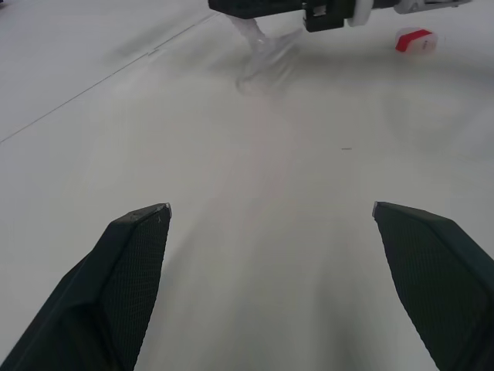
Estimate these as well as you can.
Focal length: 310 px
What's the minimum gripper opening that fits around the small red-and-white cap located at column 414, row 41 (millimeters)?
roughly 41 millimeters
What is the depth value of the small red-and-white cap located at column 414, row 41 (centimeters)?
roughly 29.7 centimeters
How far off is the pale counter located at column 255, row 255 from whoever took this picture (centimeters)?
roughly 15.5 centimeters
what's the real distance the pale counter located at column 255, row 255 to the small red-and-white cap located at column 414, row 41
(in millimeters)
roughly 278 millimeters
